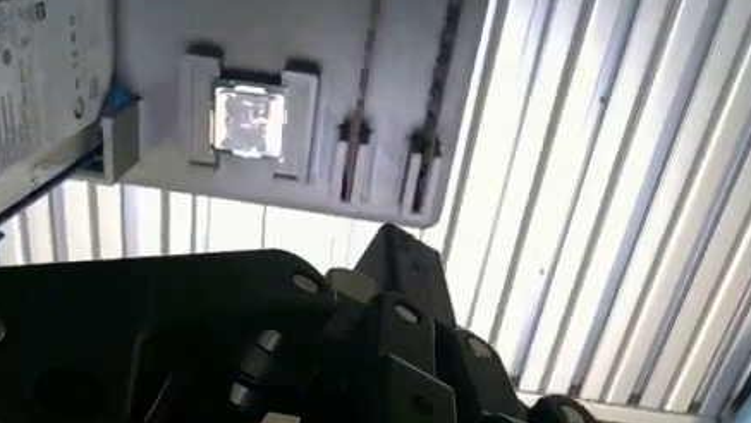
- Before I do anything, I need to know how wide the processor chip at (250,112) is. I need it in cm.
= 3.4
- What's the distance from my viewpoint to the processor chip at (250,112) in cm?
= 32.7
